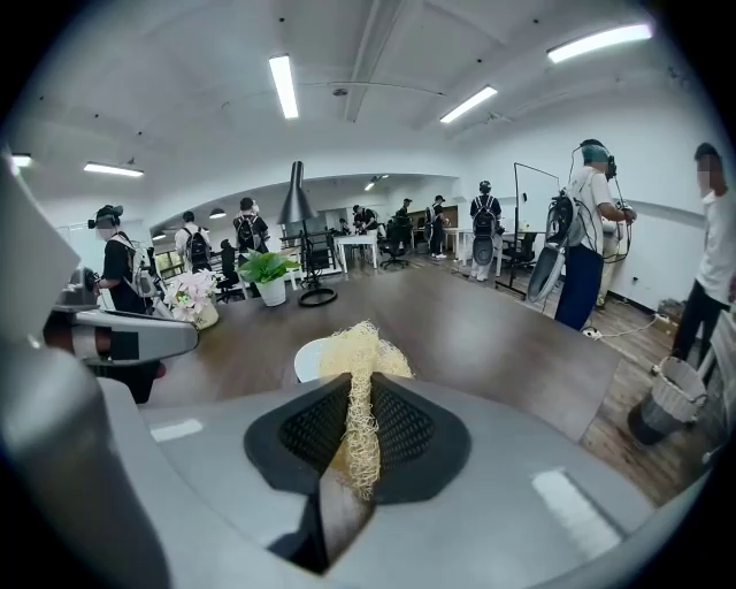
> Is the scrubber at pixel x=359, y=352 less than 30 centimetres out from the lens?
Yes.
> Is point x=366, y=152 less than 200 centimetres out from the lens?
No.
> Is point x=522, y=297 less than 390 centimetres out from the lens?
Yes.
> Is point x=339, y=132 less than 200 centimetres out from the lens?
No.
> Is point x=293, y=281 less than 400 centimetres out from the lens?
Yes.
